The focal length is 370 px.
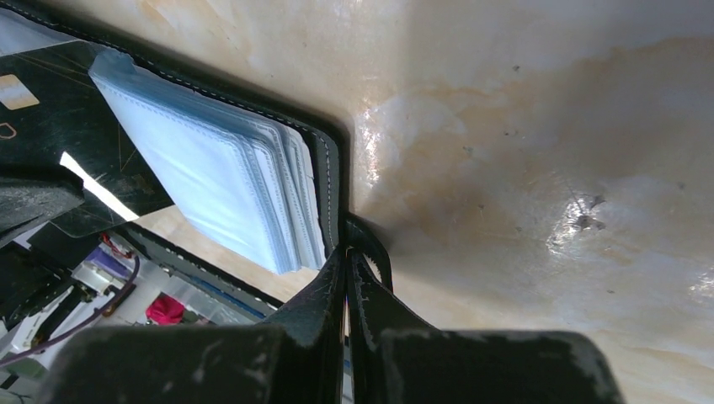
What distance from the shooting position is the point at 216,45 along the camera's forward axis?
0.091m

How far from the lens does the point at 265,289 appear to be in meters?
0.300

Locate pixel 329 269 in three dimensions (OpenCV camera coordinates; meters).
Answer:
(-0.009, 0.021, 0.115)

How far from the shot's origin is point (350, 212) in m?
0.124

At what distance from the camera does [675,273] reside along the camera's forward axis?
7.5 cm

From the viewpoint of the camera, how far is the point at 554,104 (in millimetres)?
60

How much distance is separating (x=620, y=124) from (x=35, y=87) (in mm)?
157

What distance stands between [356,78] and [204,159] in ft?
0.215

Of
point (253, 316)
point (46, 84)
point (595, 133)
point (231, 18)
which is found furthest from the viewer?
point (253, 316)

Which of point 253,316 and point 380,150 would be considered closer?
point 380,150

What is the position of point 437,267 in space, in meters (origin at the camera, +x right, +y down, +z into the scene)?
(0.027, 0.021, 0.124)

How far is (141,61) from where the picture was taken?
108mm

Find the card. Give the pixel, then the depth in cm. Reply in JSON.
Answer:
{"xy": [59, 143], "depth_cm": 13.1}

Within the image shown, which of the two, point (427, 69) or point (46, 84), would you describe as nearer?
point (427, 69)

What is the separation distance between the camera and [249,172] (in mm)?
110

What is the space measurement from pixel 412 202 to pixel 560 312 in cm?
5.7

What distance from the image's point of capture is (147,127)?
4.68 inches

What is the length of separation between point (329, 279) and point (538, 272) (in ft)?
0.190
